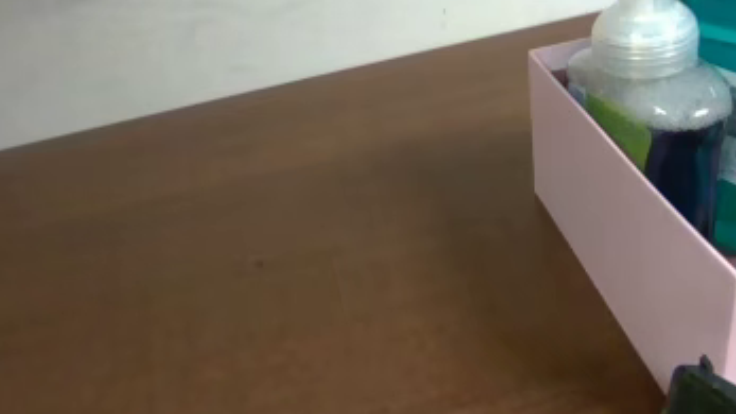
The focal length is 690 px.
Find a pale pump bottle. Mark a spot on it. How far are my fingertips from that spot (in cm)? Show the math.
Where the fingertips would meet: pixel (326, 407), depth ≈ 9.5 cm
Pale pump bottle: pixel (654, 96), depth ≈ 28.3 cm
Ahead = object depth - fingertip depth = 28.3 - 9.5 = 18.8 cm
Right of the fingertips ≈ 13.3 cm
Down from the fingertips ≈ -6.2 cm
Distance = √(ahead² + right² + down²) = √(18.8² + 13.3² + (-6.2)²) = 23.8 cm
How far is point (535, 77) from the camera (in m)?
0.367
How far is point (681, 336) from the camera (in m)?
0.251
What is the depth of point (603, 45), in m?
0.295
